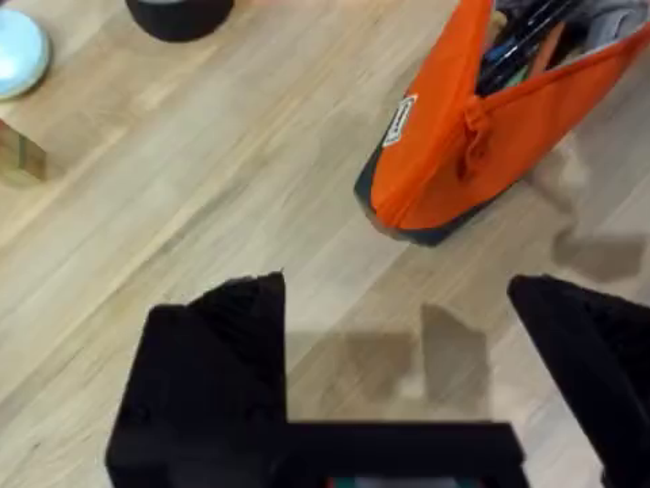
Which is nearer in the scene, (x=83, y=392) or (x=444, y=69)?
(x=444, y=69)

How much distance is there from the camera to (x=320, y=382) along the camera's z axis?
34.9cm

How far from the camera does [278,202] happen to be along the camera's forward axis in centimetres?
38.0

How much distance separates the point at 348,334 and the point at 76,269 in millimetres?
213

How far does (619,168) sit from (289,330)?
0.276 meters

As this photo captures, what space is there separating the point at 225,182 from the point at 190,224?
4.3 cm

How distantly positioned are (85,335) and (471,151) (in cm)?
29.7

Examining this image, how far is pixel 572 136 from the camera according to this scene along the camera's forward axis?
1.297 ft

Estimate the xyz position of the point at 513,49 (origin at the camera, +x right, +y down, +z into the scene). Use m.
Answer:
(0.134, -0.139, 0.365)

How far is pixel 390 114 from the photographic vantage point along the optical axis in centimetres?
39.8

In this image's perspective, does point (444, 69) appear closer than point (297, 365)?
Yes

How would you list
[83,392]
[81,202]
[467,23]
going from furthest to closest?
[81,202] → [83,392] → [467,23]

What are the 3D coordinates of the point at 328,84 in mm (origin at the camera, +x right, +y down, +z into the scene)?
(2, -129, 404)

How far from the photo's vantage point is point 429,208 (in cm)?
32.9

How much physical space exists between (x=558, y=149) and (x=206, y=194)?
272mm

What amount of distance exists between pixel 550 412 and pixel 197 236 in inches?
11.02

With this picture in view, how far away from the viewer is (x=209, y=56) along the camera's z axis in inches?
16.09

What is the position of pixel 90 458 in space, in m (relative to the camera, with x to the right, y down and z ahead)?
(-0.165, 0.151, 0.333)

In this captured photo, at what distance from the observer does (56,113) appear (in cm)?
39.5

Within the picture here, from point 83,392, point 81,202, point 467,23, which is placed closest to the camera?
point 467,23

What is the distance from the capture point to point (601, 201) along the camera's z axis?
0.384 metres

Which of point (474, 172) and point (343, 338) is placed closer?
point (474, 172)

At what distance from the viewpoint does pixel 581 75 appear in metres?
0.312
